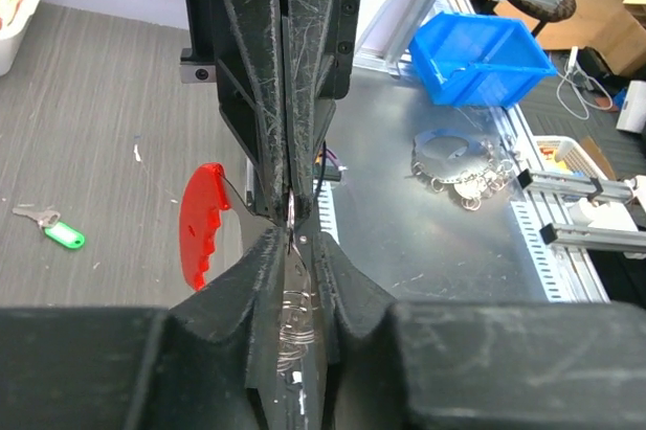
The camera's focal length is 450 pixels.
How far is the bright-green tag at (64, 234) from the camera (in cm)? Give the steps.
Physical size ≈ 4.0 cm
Opposite edges: (52, 227), (81, 245)
Size in pixels = √((81 − 52)² + (245 − 227)²) = 34 px
Distance = focal length × physical size ÷ size in pixels = 450 × 4.0 ÷ 34 = 52.9 cm
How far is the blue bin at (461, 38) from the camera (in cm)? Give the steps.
Physical size ≈ 26.4 cm
Opposite edges: (411, 59), (550, 62)
Size in pixels = √((550 − 411)² + (62 − 59)²) = 139 px
Distance = focal length × physical size ÷ size in pixels = 450 × 26.4 ÷ 139 = 85.5 cm
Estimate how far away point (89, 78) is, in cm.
66.6
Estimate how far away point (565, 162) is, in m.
1.783
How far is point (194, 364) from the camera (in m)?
0.047
